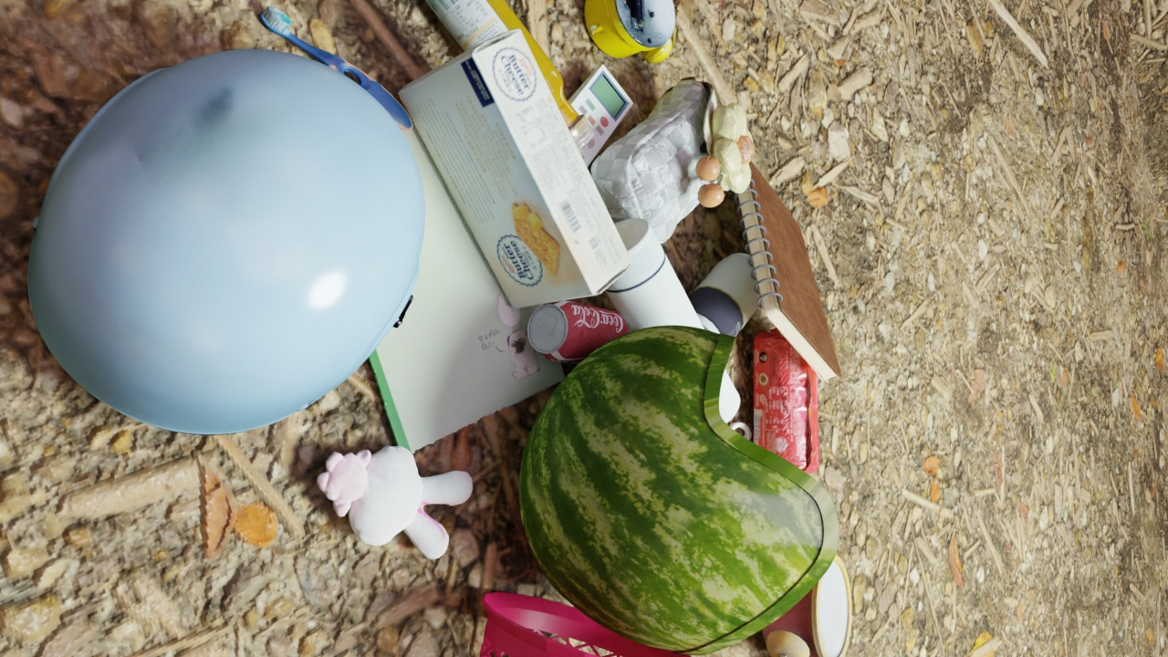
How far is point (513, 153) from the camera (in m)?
0.651
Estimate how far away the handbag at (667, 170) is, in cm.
81.5
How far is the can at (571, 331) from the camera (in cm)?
74.9
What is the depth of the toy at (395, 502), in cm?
63.7
